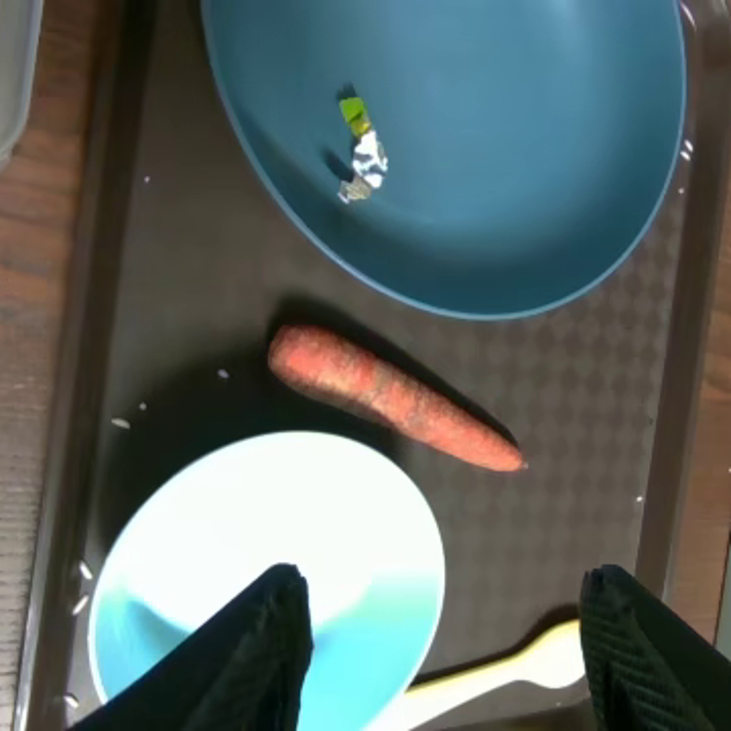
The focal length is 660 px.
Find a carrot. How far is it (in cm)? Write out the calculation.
Pixel: (321, 364)
Edges: (388, 424), (412, 376)
Span in pixels = √((412 - 388)² + (424 - 376)²) = 54 px
Physical span ≈ 2.1 cm
Depth = focal length × physical span / span in pixels = 660 × 2.1 / 54 = 25.7 cm
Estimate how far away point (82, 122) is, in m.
0.224
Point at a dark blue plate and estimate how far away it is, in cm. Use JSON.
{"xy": [520, 92], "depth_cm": 30.3}
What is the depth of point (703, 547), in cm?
39.5
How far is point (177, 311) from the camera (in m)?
0.242
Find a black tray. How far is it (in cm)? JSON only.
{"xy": [200, 271], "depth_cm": 24.4}
